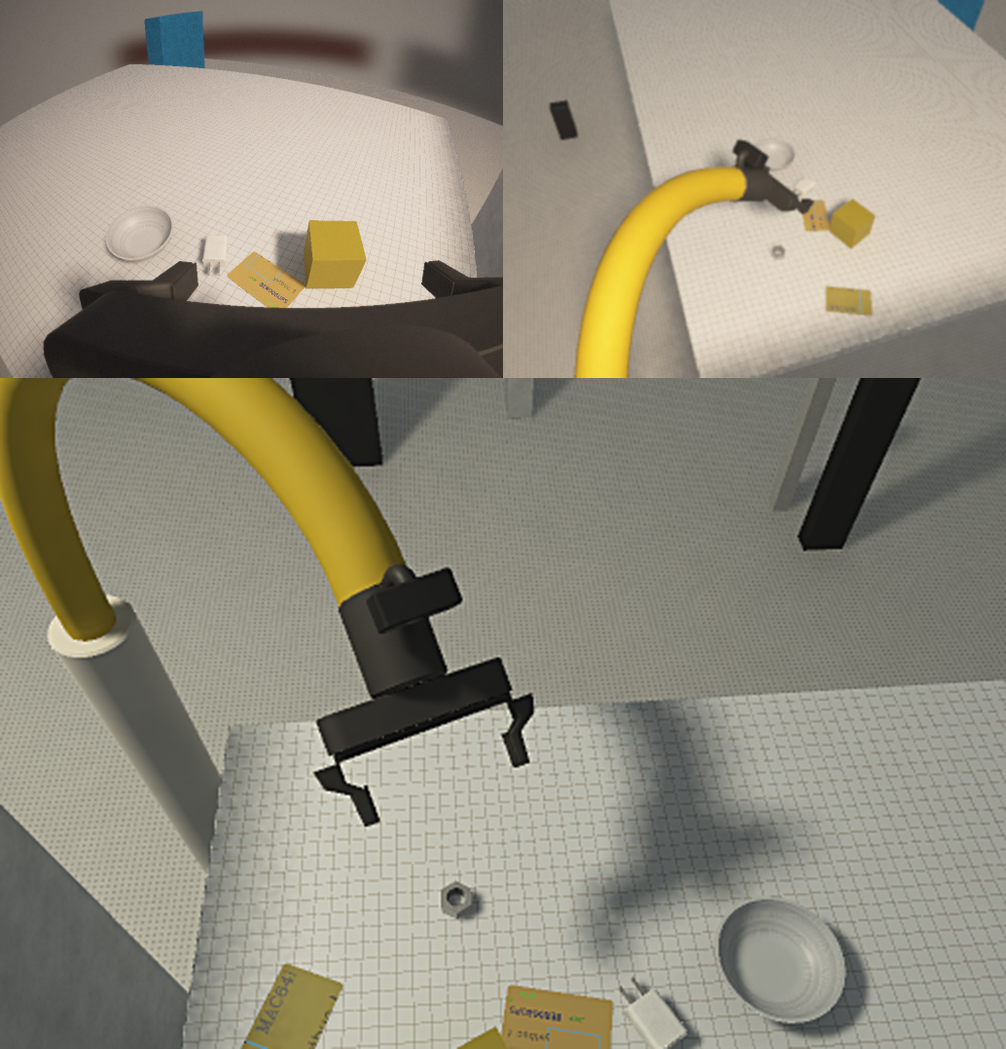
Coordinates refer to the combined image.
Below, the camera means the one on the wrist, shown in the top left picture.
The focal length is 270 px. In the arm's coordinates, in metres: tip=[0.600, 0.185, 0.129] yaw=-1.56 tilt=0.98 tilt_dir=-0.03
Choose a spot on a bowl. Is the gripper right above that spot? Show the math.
Bowl: pixel (140, 233)
Where the gripper would land if lowered straight down: (285, 375)
Offset right in the image: about -0.219 m
Offset up in the image: about 0.175 m
Image right, in the arm's axes = (cos(yaw), sin(yaw)) = (cos(-1.56), sin(-1.56)) = (0.011, -1.000)
Image up, in the arm's axes = (-sin(yaw), cos(yaw)) = (1.000, 0.011)
Move = offset right * image right + offset up * image up = -0.219 * (0.011, -1.000) + 0.175 * (1.000, 0.011) = (0.173, 0.221) m
Target = tip + move = (0.600, 0.185) + (0.173, 0.221) = (0.773, 0.406) m
Length of the move = sqrt(0.173^2 + 0.221^2) = 0.281 m
Lined up (within 0.02 m)? 0.281 >= 0.02, so no
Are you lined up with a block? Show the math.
Block: pixel (333, 254)
Where the gripper would land if lowered straight down: (285, 375)
Offset right in the image: about 0.045 m
Offset up in the image: about 0.122 m
Image right, in the arm's axes = (cos(yaw), sin(yaw)) = (cos(-1.56), sin(-1.56)) = (0.011, -1.000)
Image up, in the arm's axes = (-sin(yaw), cos(yaw)) = (1.000, 0.011)
Move = offset right * image right + offset up * image up = 0.045 * (0.011, -1.000) + 0.122 * (1.000, 0.011) = (0.122, -0.044) m
Target = tip + move = (0.600, 0.185) + (0.122, -0.044) = (0.722, 0.141) m
Length of the move = sqrt(0.122^2 + (-0.044)^2) = 0.130 m
Lined up (within 0.02 m)? 0.130 >= 0.02, so no
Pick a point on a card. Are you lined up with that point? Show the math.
Card: pixel (266, 282)
Where the gripper would land if lowered straight down: (285, 375)
Offset right in the image: about -0.028 m
Offset up in the image: about 0.119 m
Image right, in the arm's axes = (cos(yaw), sin(yaw)) = (cos(-1.56), sin(-1.56)) = (0.011, -1.000)
Image up, in the arm's axes = (-sin(yaw), cos(yaw)) = (1.000, 0.011)
Move = offset right * image right + offset up * image up = -0.028 * (0.011, -1.000) + 0.119 * (1.000, 0.011) = (0.119, 0.029) m
Target = tip + move = (0.600, 0.185) + (0.119, 0.029) = (0.719, 0.214) m
Length of the move = sqrt(0.119^2 + 0.029^2) = 0.122 m
Lined up (within 0.02 m)? 0.122 >= 0.02, so no
